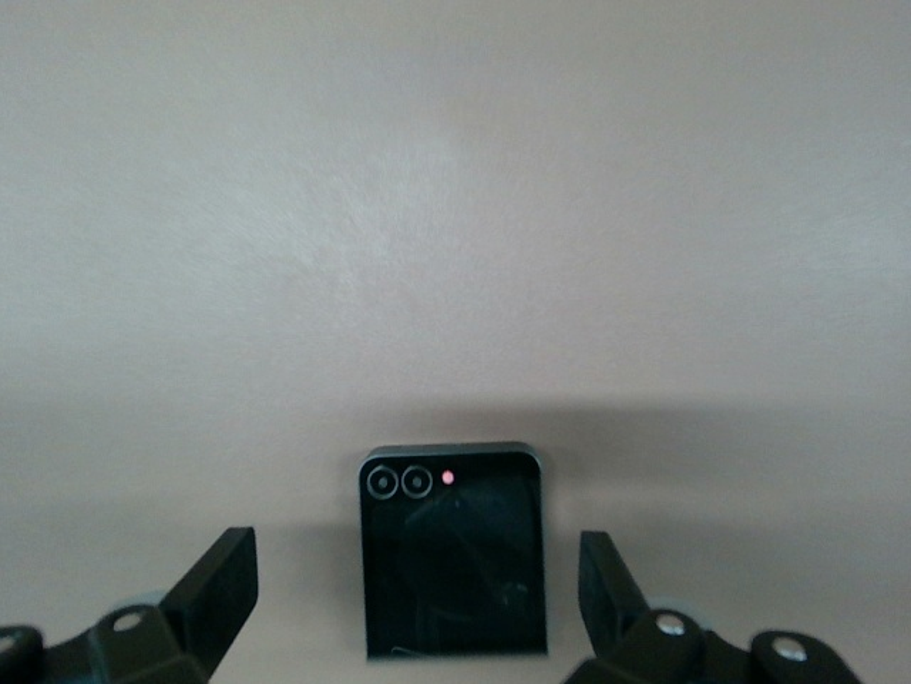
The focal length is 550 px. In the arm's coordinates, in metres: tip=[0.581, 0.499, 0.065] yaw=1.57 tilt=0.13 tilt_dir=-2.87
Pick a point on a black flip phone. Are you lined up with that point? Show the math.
Black flip phone: pixel (451, 550)
Spot straight below the gripper: (434, 499)
Gap right in the picture ≈ 0.006 m
Gap up in the picture ≈ -0.020 m
Picture right, in the arm's axes = (cos(yaw), sin(yaw)) = (cos(1.57), sin(1.57)) = (0.001, 1.000)
Picture up, in the arm's axes = (-sin(yaw), cos(yaw)) = (-1.000, 0.001)
Move = gap right × picture right + gap up × picture up = 0.006 × (0.001, 1.000) + (-0.020) × (-1.000, 0.001) = (0.020, 0.006) m
Goal = tip + move = (0.581, 0.499) + (0.020, 0.006) = (0.601, 0.505) m
Length of the move = √(0.020² + 0.006²) = 0.021 m
Lined up (within 0.02 m)? 0.021 ≥ 0.02, so no
